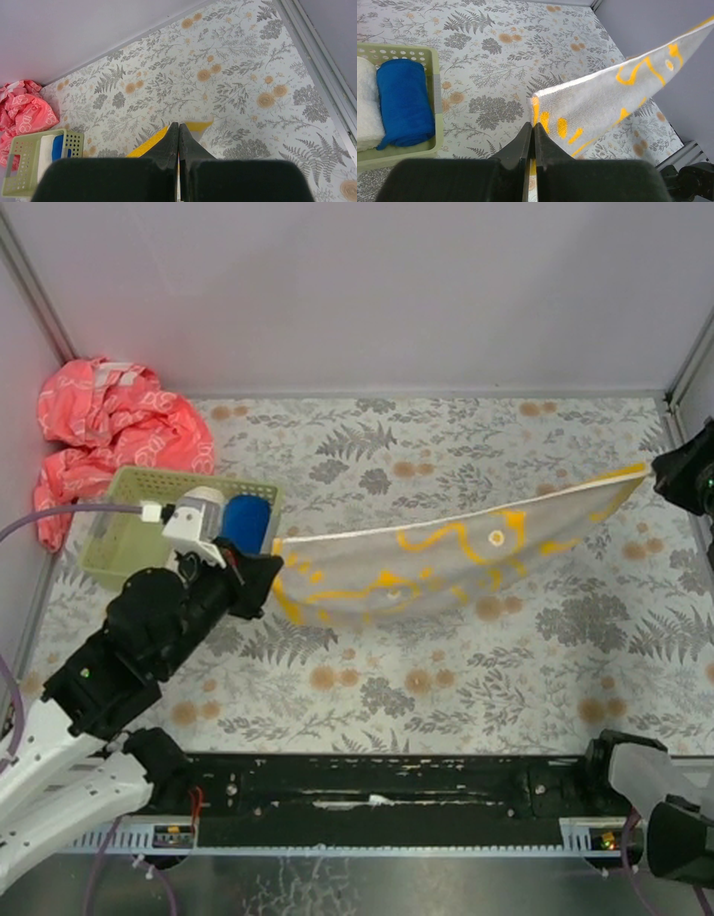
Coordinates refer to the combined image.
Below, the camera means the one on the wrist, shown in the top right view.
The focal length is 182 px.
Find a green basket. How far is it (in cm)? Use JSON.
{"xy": [437, 96], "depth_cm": 31.2}
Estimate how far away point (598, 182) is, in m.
0.032
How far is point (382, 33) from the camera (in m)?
0.415
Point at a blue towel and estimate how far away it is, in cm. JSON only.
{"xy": [403, 101], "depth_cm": 30.6}
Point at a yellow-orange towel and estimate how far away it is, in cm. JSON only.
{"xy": [609, 92], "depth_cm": 21.2}
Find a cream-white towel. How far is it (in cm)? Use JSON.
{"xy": [365, 105], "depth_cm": 28.9}
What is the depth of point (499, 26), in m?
0.570
